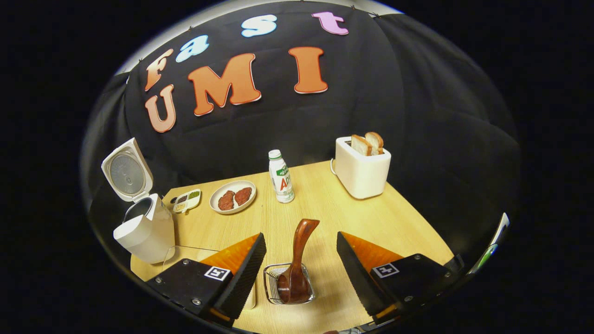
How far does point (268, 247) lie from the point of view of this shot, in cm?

around 32.5 centimetres

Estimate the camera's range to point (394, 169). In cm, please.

around 77.3 centimetres

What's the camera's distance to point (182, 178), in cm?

around 75.5 centimetres

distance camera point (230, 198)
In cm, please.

around 52.4 centimetres

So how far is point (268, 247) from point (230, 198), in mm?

around 293 millimetres

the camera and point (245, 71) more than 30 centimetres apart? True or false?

true

